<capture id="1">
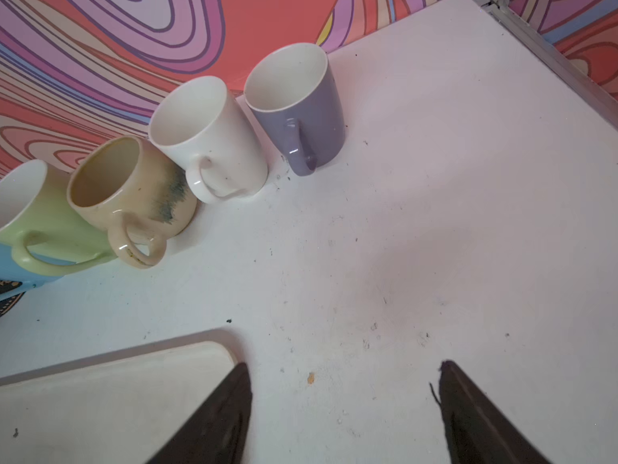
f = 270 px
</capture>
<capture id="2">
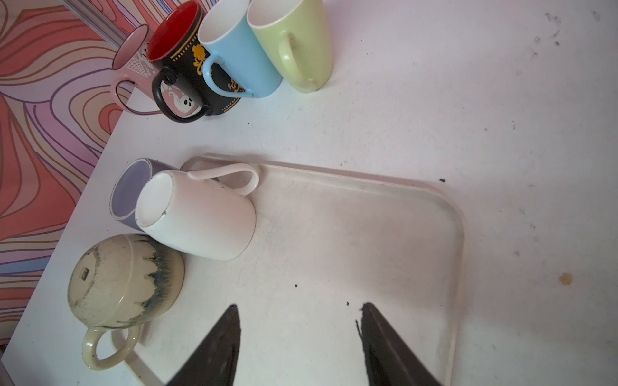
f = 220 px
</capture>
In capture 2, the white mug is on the left.
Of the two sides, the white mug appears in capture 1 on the left.
